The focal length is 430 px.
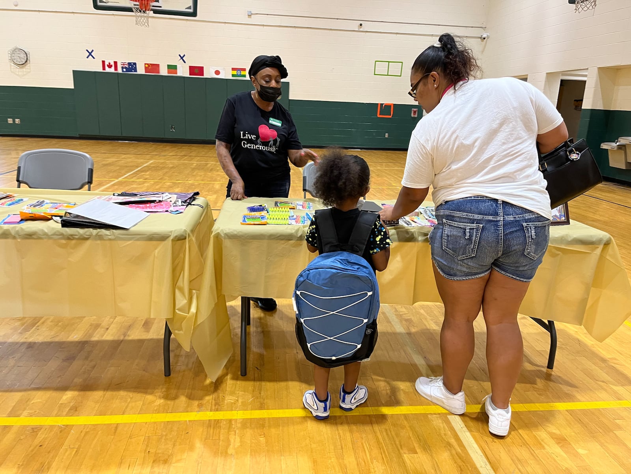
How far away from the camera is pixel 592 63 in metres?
8.14

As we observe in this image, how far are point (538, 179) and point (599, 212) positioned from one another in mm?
5407

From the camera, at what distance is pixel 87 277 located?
179cm

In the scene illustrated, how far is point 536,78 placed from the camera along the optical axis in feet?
31.7

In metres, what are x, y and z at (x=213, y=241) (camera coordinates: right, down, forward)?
(-0.45, 0.02, 1.87)

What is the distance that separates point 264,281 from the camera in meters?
1.96

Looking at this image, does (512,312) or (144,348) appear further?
(144,348)

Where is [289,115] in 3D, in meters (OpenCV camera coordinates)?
(-0.16, -0.76, 2.69)

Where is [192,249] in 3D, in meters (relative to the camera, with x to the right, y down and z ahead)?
(-0.52, 0.05, 1.80)

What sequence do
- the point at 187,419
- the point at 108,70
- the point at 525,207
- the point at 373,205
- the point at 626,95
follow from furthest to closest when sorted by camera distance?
the point at 108,70 > the point at 626,95 > the point at 373,205 > the point at 187,419 > the point at 525,207

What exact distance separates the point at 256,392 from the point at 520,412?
118 centimetres

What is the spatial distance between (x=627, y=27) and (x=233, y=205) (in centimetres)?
839

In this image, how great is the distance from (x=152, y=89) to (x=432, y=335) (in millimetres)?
10707

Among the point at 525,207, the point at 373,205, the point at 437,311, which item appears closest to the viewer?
the point at 525,207

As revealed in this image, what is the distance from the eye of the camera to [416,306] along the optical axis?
2977 mm

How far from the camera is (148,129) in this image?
1134 centimetres

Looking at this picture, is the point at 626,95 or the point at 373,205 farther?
the point at 626,95

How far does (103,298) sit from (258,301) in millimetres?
1137

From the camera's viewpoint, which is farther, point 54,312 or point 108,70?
point 108,70

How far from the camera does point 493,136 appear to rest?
143 cm

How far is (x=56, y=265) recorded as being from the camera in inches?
69.4

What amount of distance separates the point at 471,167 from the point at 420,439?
107cm

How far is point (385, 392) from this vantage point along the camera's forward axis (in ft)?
6.51
